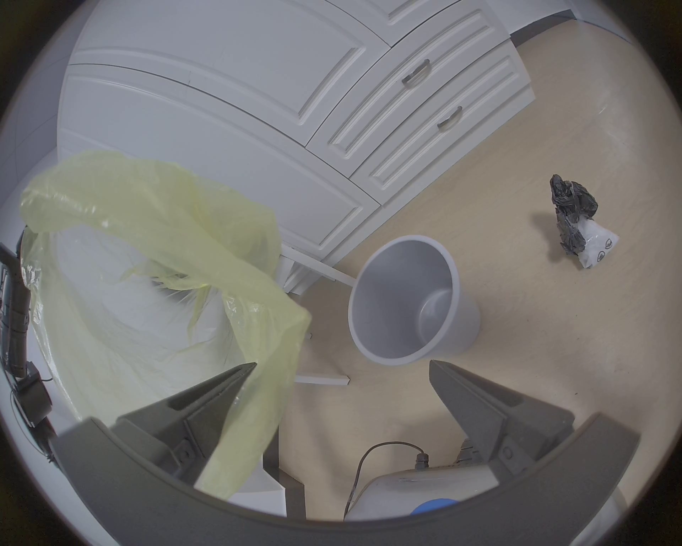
> ok so point (x=494, y=373) and point (x=475, y=210), which one is further away from the camera in this shot
point (x=475, y=210)
> Depth to point (x=250, y=189), please. I need it in inches.
~23.9 inches
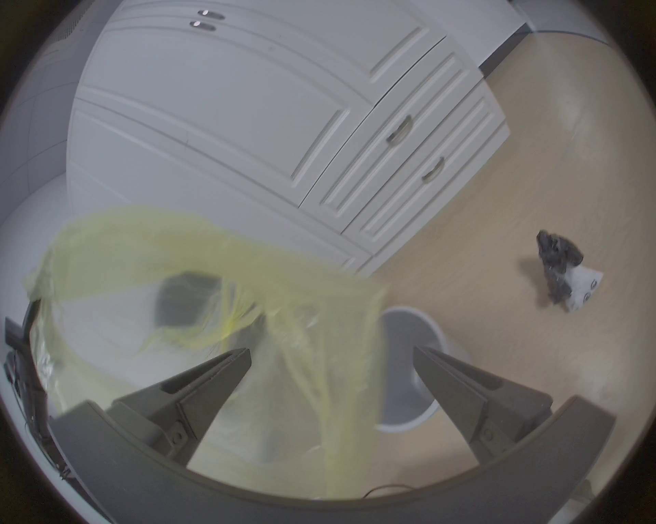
> ok so point (x=329, y=164) and point (x=305, y=229), which one is further away from the camera in this shot
point (x=305, y=229)
> Depth to point (x=360, y=189), please. I need it in inches.
~21.8 inches
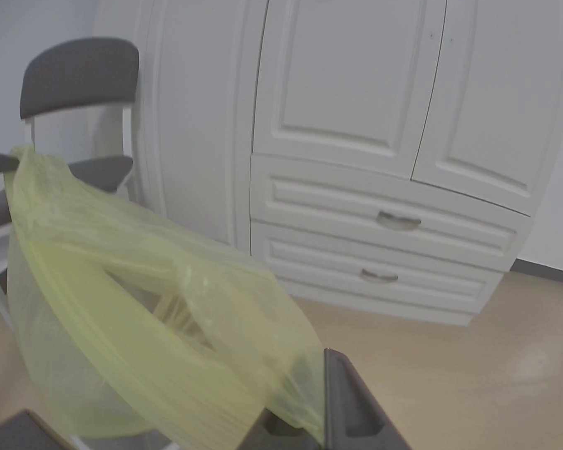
> ok so point (x=365, y=203) and point (x=236, y=172), which one is further away from the camera in this shot
point (x=236, y=172)
> Depth to point (x=320, y=144), please. I need it in inches.
~19.1 inches
